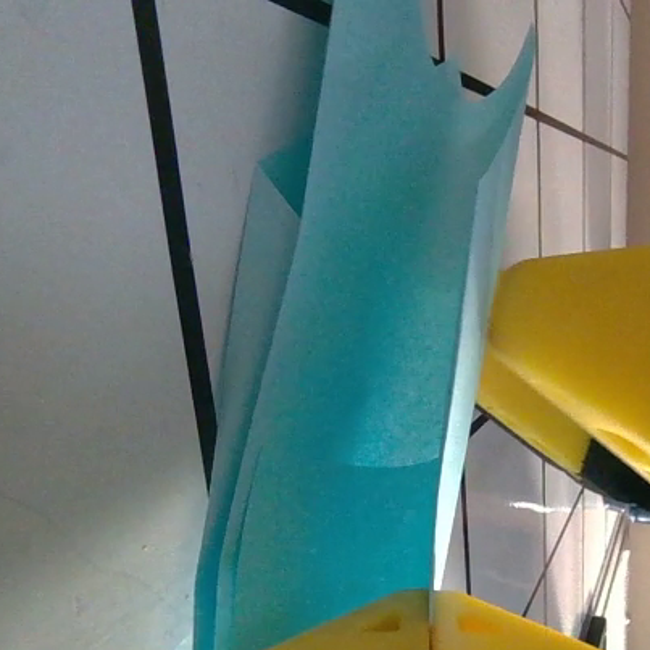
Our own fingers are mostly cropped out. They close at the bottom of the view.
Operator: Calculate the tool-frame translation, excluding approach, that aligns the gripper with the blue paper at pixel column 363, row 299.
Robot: 10 mm left and 37 mm up
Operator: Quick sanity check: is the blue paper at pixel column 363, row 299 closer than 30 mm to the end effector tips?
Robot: No
